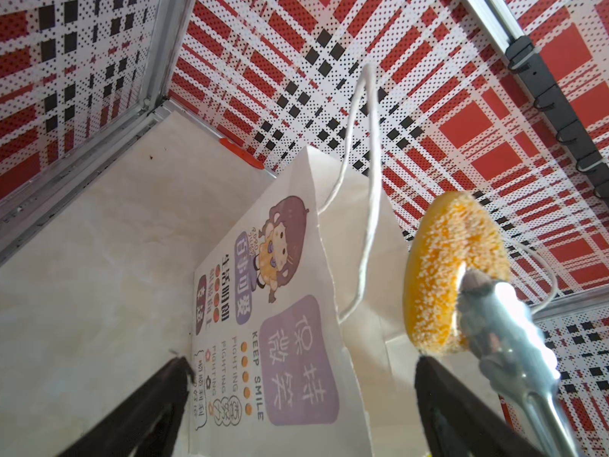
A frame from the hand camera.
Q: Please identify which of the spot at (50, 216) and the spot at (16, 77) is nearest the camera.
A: the spot at (16, 77)
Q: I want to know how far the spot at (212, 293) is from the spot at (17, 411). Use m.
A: 0.190 m
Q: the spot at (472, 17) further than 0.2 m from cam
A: yep
